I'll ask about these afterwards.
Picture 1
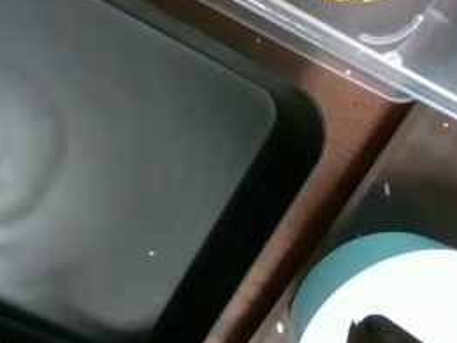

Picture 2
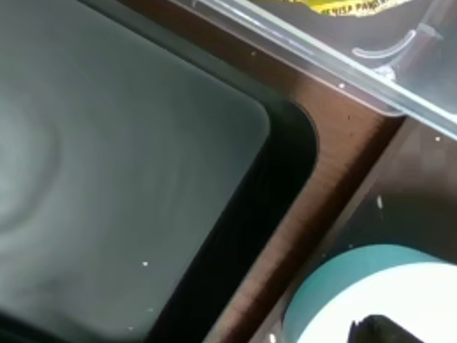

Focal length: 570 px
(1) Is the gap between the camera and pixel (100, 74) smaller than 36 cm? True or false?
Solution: true
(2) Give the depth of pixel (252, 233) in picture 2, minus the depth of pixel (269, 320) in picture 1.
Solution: -4.1 cm
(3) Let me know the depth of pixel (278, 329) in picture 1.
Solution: about 32.2 cm
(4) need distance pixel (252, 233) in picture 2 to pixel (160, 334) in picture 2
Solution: about 7.9 cm
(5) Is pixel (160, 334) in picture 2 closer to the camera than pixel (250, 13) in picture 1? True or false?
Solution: false
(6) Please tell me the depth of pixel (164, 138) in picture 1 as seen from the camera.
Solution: about 27.4 cm
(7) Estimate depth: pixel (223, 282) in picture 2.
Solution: about 27.5 cm
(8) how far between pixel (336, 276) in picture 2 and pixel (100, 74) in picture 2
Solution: about 14.9 cm
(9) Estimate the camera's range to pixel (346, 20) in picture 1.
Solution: about 26.7 cm
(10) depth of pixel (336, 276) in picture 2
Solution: about 28.6 cm
